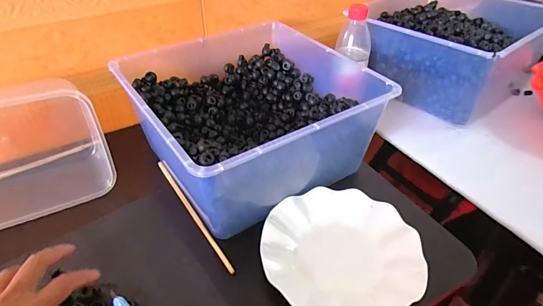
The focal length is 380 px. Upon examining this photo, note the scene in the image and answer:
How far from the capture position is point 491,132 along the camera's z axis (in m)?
0.628

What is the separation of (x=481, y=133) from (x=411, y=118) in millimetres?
112

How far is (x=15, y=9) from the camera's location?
50.2cm

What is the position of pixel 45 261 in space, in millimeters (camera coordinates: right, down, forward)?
(-215, 103, 357)

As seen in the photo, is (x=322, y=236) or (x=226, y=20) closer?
(x=322, y=236)

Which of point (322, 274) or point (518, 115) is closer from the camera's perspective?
point (322, 274)

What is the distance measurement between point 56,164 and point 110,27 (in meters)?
0.224

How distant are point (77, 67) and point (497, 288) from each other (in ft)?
3.215

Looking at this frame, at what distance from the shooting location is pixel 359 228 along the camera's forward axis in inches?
18.71

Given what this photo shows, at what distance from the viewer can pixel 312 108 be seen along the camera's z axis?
59.1cm

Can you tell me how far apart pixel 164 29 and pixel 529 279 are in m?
0.892

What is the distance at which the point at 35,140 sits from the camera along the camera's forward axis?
555 mm

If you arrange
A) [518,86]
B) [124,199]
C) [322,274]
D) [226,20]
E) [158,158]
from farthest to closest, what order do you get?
[518,86], [226,20], [158,158], [124,199], [322,274]

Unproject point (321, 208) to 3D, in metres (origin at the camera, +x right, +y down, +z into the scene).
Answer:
(0.066, 0.074, 0.498)

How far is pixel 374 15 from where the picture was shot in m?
0.785

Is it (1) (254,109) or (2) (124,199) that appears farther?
(1) (254,109)

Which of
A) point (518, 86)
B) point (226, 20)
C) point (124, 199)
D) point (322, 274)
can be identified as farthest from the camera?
point (518, 86)

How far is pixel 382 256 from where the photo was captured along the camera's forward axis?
443 millimetres

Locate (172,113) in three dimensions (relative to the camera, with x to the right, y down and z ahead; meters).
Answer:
(-0.147, -0.059, 0.559)

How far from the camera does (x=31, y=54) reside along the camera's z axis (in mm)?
537

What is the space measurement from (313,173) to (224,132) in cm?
16.7

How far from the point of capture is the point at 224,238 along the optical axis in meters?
0.477

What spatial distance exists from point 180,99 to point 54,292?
0.328 metres
